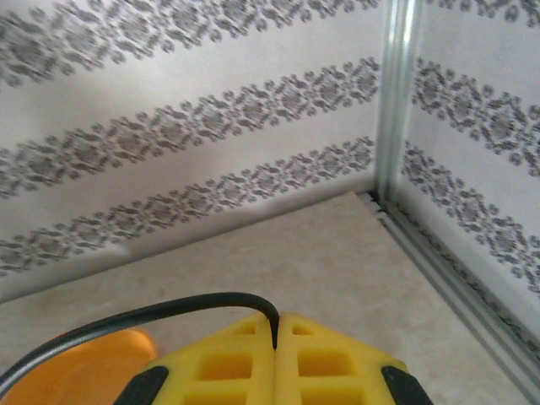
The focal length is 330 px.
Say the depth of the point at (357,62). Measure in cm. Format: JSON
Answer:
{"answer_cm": 48.2}
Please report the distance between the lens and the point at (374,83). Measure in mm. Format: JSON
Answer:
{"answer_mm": 512}
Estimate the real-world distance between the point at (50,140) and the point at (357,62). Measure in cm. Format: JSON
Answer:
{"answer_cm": 43.5}
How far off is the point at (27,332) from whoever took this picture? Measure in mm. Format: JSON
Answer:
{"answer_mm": 485}
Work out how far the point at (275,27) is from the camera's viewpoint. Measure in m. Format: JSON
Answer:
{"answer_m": 0.423}
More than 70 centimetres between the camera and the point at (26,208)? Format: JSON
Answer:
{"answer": false}
